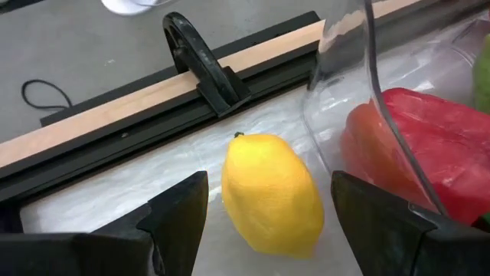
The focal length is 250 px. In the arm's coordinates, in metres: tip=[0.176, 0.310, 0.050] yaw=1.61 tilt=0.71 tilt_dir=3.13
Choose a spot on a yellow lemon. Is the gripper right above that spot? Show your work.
Yellow lemon: pixel (272, 195)
Spot straight below the gripper: (270, 183)
Offset right in the picture ≈ 0.001 m
Offset up in the picture ≈ -0.004 m
Picture right, in the arm's axes = (cos(yaw), sin(yaw)) = (cos(1.61), sin(1.61)) = (-0.039, 0.999)
Picture up, in the arm's axes = (-sin(yaw), cos(yaw)) = (-0.999, -0.039)
Move = offset right * picture right + offset up * picture up = 0.001 * (-0.039, 0.999) + (-0.004) * (-0.999, -0.039) = (0.004, 0.001) m
Goal = tip + move = (0.176, 0.310) + (0.004, 0.001) = (0.180, 0.311) m
Distance to move = sqrt(0.004^2 + 0.001^2) = 0.004 m
Lined up (within 0.02 m)? 0.004 < 0.02, so yes
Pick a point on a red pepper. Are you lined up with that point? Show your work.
Red pepper: pixel (429, 146)
Spot straight below the gripper: (270, 183)
Offset right in the picture ≈ 0.070 m
Offset up in the picture ≈ 0.015 m
Picture right, in the arm's axes = (cos(yaw), sin(yaw)) = (cos(1.61), sin(1.61)) = (-0.039, 0.999)
Picture up, in the arm's axes = (-sin(yaw), cos(yaw)) = (-0.999, -0.039)
Move = offset right * picture right + offset up * picture up = 0.070 * (-0.039, 0.999) + 0.015 * (-0.999, -0.039) = (-0.018, 0.069) m
Goal = tip + move = (0.176, 0.310) + (-0.018, 0.069) = (0.158, 0.379) m
Distance to move = sqrt((-0.018)^2 + 0.069^2) = 0.071 m
Lined up (within 0.02 m)? 0.071 >= 0.02, so no
